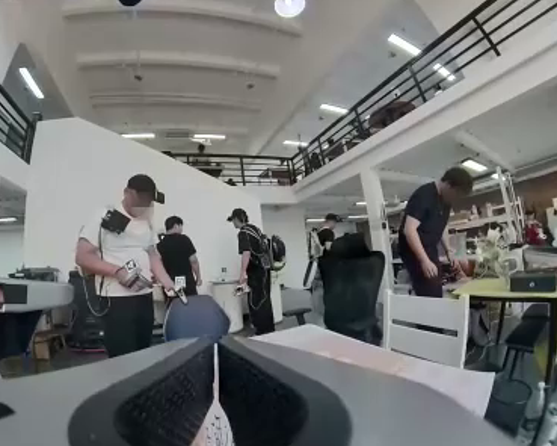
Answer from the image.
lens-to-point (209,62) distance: 16.7 feet
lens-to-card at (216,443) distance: 0.7 feet
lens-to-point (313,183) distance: 17.5 feet
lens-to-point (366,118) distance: 14.5 feet
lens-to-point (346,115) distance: 14.6 feet
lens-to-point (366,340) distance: 4.0 feet
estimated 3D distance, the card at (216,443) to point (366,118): 16.9 feet
